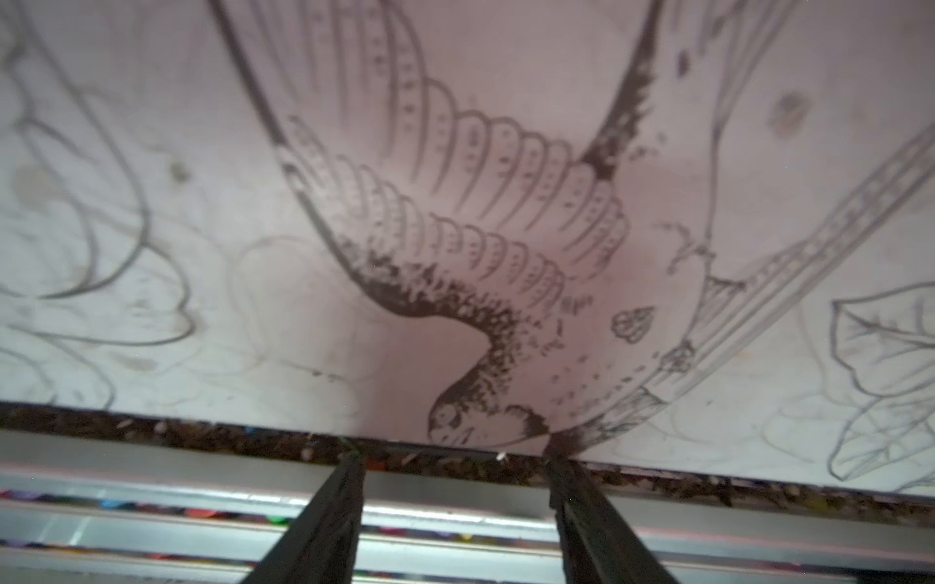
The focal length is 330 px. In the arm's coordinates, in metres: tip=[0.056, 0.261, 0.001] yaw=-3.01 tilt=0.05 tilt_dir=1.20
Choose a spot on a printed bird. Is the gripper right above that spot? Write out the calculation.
Printed bird: pixel (480, 312)
Spot straight below the gripper: (454, 472)
Gap right in the picture ~ 0.005 m
Gap up in the picture ~ 0.054 m
Picture right, in the arm's axes = (cos(yaw), sin(yaw)) = (cos(-3.01), sin(-3.01)) = (-0.991, -0.131)
Picture up, in the arm's axes = (-sin(yaw), cos(yaw)) = (0.131, -0.991)
Move = gap right * picture right + gap up * picture up = 0.005 * (-0.991, -0.131) + 0.054 * (0.131, -0.991) = (0.002, -0.054) m
Target = tip + move = (0.056, 0.261) + (0.002, -0.054) = (0.058, 0.207) m
Distance to move = sqrt(0.002**2 + (-0.054)**2) = 0.054 m
Lined up (within 0.02 m)? 0.054 >= 0.02, so no
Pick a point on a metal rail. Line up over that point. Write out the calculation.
Metal rail: pixel (152, 485)
Spot straight below the gripper: (454, 472)
Gap right in the picture ~ -0.085 m
Gap up in the picture ~ -0.001 m
Picture right, in the arm's axes = (cos(yaw), sin(yaw)) = (cos(-3.01), sin(-3.01)) = (-0.991, -0.131)
Picture up, in the arm's axes = (-sin(yaw), cos(yaw)) = (0.131, -0.991)
Move = gap right * picture right + gap up * picture up = -0.085 * (-0.991, -0.131) + (-0.001) * (0.131, -0.991) = (0.084, 0.012) m
Target = tip + move = (0.056, 0.261) + (0.084, 0.012) = (0.140, 0.273) m
Distance to move = sqrt(0.084**2 + 0.012**2) = 0.085 m
Lined up before the move (within 0.02 m)? 0.085 >= 0.02, so no
